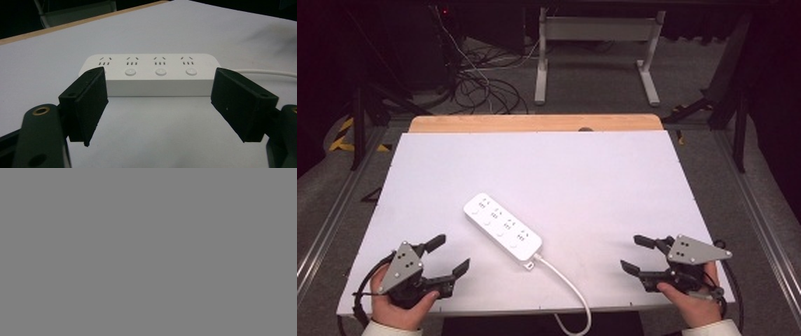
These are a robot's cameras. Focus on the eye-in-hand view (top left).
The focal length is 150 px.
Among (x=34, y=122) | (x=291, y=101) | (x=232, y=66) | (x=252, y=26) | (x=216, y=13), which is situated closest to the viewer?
(x=34, y=122)

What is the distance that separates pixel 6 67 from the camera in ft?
0.938

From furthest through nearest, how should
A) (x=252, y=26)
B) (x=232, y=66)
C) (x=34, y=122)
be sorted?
1. (x=252, y=26)
2. (x=232, y=66)
3. (x=34, y=122)

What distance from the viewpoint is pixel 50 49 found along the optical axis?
338 millimetres

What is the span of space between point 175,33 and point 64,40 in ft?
0.923

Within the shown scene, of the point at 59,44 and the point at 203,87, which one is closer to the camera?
the point at 203,87

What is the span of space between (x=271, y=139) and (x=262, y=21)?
0.525 meters

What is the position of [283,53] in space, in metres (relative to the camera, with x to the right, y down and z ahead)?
(0.276, -0.064, 0.309)

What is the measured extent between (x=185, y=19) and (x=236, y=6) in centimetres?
28.5

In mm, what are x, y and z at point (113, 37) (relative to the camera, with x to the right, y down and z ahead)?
(-89, -117, 380)

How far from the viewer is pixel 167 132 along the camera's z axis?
0.575 ft

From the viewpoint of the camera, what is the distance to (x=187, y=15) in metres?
0.514

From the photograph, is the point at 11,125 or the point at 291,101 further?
the point at 291,101

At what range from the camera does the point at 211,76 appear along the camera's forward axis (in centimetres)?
20.5

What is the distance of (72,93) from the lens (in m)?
0.074

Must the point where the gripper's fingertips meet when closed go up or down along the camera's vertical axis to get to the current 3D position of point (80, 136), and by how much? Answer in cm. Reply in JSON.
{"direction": "down", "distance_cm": 2.5}

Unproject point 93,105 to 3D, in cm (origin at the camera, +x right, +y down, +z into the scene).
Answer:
(-3.1, 1.2, 8.6)

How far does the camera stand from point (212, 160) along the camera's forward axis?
15.1 cm

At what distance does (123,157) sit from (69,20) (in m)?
1.880

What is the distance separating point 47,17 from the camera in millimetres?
1514

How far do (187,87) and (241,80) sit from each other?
0.121m

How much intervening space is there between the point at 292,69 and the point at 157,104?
253mm

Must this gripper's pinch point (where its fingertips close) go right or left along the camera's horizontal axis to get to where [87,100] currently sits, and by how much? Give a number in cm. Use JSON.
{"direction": "left", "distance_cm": 4.2}

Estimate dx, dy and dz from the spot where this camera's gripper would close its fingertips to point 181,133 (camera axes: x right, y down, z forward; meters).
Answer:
(0.027, 0.055, 0.063)

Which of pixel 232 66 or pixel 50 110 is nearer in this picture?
pixel 50 110

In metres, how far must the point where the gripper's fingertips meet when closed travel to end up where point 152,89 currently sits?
0.100

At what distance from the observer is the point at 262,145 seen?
0.533ft
